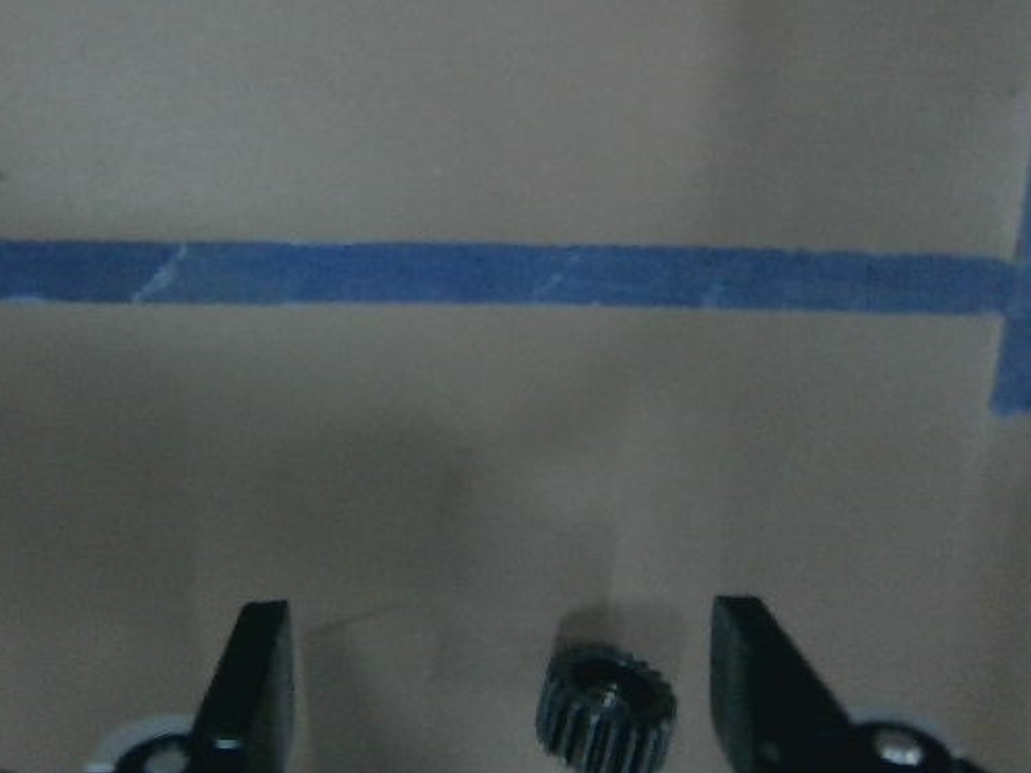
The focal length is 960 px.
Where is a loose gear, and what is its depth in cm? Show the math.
Position in the image: (603, 718)
Endpoints: (540, 696), (671, 735)
Apparent span = √((671 − 540)² + (735 − 696)²) = 137 px
Actual span ≈ 2.2 cm
Depth = focal length × actual span / apparent span = 960 × 2.2 / 137 = 15.4 cm
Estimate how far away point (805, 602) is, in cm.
16.5
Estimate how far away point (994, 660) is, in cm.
16.8
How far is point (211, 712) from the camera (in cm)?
11.9
